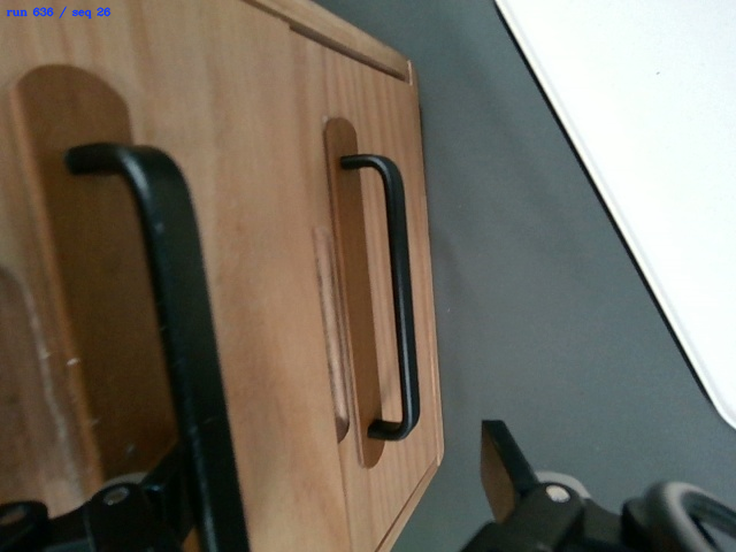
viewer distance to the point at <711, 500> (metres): 0.098
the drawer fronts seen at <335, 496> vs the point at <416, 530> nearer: drawer fronts seen at <335, 496>
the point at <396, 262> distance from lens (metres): 0.246
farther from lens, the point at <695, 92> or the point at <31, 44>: point at <695, 92>
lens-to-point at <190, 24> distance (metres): 0.156
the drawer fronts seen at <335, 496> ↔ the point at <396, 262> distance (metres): 0.131
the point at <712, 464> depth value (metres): 0.308
